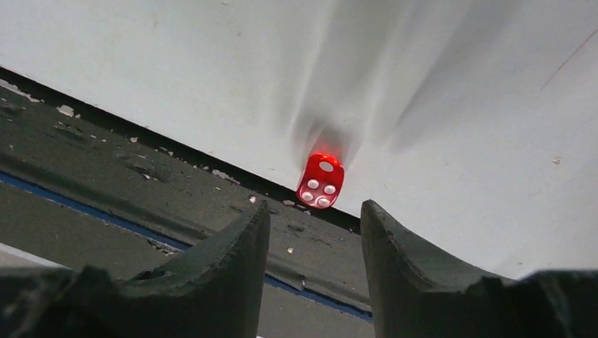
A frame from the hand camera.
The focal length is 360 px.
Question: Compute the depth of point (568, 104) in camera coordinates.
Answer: That's 5.2 inches.

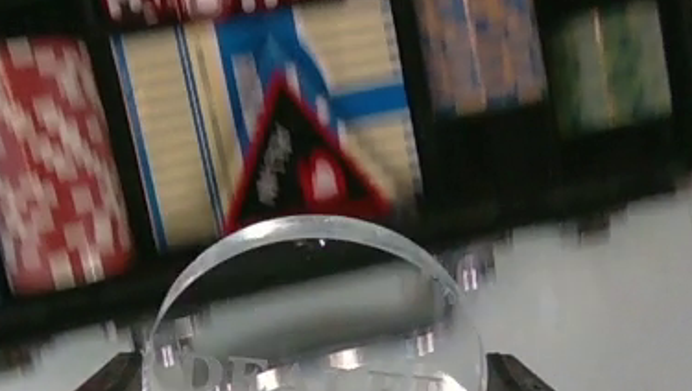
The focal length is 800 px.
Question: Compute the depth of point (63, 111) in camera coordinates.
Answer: That's 9.1 inches.

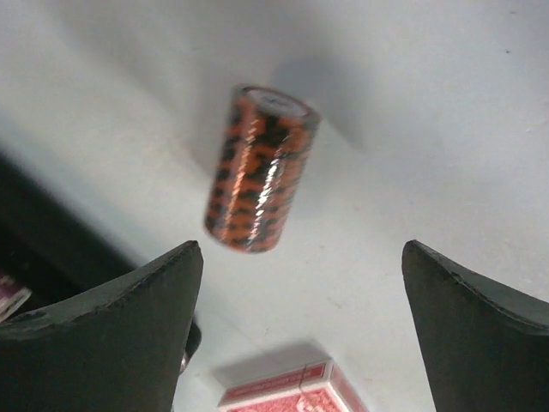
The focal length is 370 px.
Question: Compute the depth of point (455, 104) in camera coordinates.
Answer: That's 6.1 inches.

